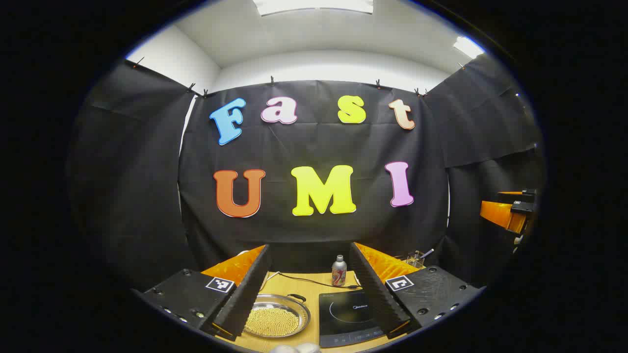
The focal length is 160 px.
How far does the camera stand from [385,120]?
0.836 meters

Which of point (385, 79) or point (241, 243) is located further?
point (385, 79)

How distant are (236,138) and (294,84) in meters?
0.543

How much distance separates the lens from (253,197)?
2.509ft

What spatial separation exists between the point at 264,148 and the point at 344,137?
0.439 meters

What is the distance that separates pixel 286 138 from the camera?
0.806 m

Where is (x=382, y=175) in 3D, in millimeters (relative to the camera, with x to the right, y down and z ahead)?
(383, -21, 804)

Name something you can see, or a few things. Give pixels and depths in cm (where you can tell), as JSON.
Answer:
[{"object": "dark loop handle", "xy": [297, 296], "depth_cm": 45.0}, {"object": "pot", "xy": [276, 315]}, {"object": "induction cooktop", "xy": [349, 315]}, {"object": "counter", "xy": [314, 286], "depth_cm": 53.2}]

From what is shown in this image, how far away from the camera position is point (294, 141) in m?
0.806

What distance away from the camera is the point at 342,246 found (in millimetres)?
753

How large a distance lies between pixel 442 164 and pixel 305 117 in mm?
890

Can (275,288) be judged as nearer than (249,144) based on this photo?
Yes

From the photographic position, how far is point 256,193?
2.517 feet

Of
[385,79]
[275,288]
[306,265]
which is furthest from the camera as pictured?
[385,79]

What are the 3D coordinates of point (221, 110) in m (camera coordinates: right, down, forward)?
(-0.600, -0.513, 0.806)

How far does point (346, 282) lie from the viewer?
0.542 meters

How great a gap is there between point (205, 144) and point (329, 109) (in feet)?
2.584

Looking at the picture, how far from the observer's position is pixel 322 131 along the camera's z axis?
0.819m
